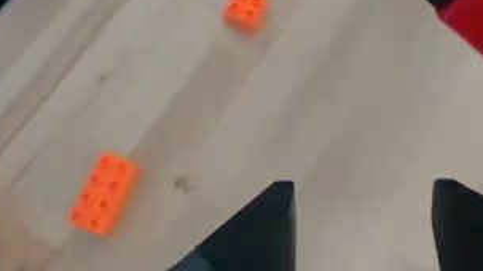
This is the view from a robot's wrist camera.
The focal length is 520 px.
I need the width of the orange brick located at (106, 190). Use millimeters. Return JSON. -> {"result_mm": 37}
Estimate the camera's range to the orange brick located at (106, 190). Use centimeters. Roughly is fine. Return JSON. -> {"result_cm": 43}
